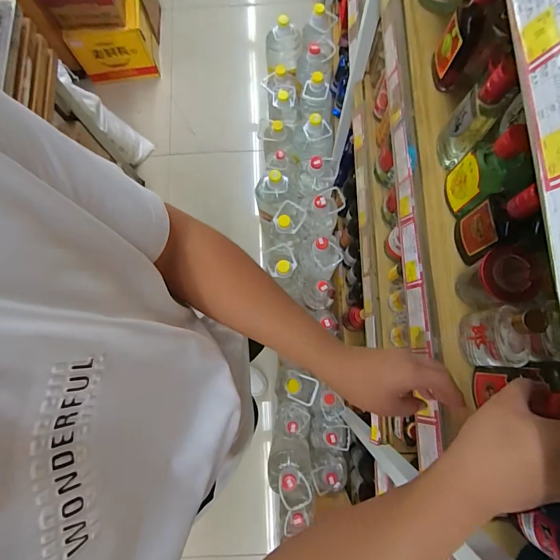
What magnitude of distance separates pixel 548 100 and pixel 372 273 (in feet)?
1.913

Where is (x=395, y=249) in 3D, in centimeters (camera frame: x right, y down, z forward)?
(24.6, -6.5, 76.4)

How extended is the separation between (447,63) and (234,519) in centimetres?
128.3

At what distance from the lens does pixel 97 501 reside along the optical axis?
0.228 m

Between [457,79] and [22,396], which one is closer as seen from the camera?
[22,396]

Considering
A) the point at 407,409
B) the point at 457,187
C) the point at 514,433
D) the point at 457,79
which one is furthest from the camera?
the point at 457,79

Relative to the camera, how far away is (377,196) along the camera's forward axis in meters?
0.855

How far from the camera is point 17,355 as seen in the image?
188 millimetres

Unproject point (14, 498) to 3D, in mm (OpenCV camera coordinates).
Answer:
(-136, 112, 184)

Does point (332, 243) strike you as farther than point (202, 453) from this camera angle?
Yes

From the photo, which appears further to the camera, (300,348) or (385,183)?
(385,183)

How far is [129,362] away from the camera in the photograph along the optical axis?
26.9 cm

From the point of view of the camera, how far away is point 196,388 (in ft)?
1.143

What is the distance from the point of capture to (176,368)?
0.325 meters

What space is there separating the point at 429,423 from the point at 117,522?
387 millimetres

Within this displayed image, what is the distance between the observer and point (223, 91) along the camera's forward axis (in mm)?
1893

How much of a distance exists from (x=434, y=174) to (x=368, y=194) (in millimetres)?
320

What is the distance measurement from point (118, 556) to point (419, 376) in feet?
0.993

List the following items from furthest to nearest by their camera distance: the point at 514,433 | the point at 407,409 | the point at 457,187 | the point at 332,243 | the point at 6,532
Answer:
the point at 332,243 > the point at 457,187 > the point at 407,409 > the point at 514,433 > the point at 6,532

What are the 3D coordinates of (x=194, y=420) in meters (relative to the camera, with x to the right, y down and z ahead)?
(-0.080, 0.133, 0.338)

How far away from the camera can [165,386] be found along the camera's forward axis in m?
0.311

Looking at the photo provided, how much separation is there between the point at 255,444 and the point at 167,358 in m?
1.154

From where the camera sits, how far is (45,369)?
8.02 inches
